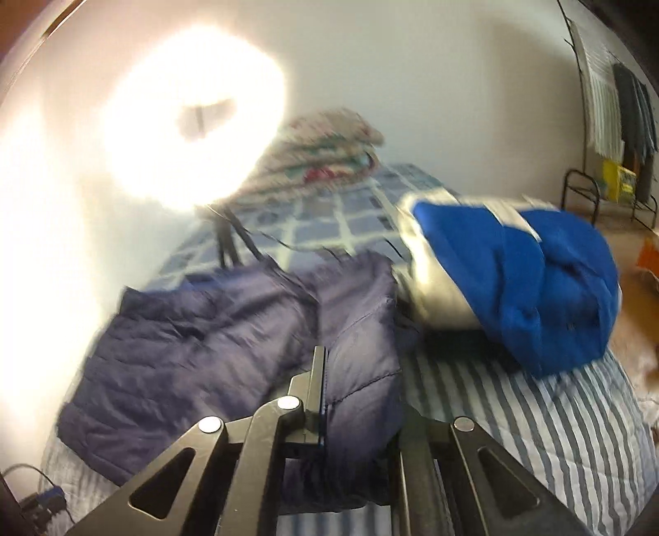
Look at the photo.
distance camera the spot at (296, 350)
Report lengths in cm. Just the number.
27.8
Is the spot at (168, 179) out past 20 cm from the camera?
yes
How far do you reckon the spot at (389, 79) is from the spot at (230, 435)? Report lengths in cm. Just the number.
156.3
